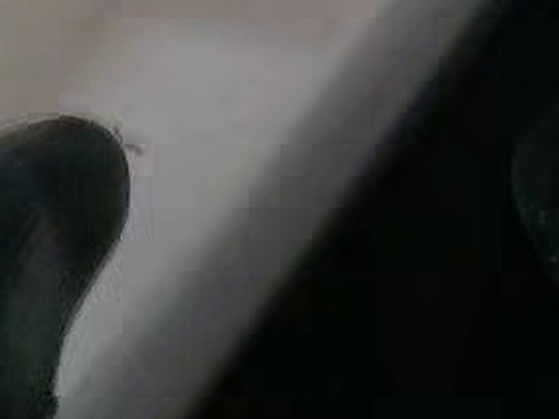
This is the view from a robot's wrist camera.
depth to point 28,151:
0.081 m
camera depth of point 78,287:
0.090 m
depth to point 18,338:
0.070 m
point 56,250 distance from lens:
0.078 m
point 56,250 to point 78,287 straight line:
0.013 m
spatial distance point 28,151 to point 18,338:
0.021 m
